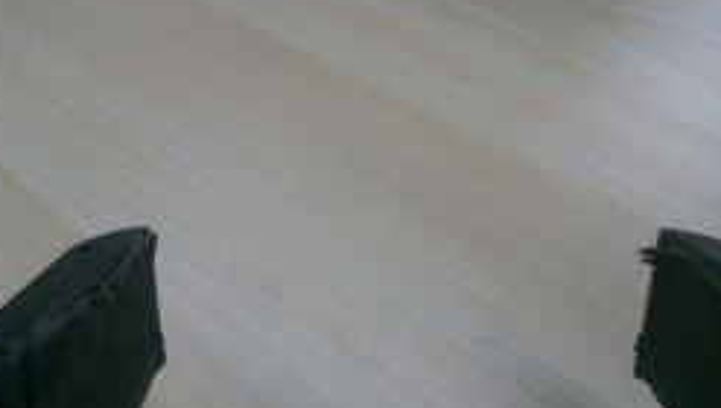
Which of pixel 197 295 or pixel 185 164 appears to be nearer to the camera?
pixel 197 295

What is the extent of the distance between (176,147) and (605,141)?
0.353ft

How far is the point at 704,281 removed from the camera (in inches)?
3.26

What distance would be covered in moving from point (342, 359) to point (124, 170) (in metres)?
0.08

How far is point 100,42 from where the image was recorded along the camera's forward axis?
0.631 feet

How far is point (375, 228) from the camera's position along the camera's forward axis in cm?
14.4

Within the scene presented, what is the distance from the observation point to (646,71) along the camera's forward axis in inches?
6.85

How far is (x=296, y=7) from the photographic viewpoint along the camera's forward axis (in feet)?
0.65

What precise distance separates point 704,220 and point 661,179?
14 mm

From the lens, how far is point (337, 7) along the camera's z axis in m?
0.20

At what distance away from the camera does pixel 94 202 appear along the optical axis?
0.15m

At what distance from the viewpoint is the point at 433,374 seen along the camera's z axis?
0.12m

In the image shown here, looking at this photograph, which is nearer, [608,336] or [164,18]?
[608,336]

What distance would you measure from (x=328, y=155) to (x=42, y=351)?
10.2cm

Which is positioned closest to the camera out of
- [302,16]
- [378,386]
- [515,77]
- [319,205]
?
[378,386]

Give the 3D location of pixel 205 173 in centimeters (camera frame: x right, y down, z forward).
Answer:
(-3.8, -0.8, 15.6)

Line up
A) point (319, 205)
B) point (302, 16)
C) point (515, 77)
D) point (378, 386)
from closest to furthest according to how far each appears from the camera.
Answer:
point (378, 386) < point (319, 205) < point (515, 77) < point (302, 16)

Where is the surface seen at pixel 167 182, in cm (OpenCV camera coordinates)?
(-4.7, -0.5, 15.5)

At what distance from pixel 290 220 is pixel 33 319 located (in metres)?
0.08

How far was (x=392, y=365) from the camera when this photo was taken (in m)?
0.12

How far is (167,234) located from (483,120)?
83 mm

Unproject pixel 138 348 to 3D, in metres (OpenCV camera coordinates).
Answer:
(-0.031, 0.020, 0.086)

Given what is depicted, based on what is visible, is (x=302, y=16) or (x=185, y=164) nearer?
(x=185, y=164)
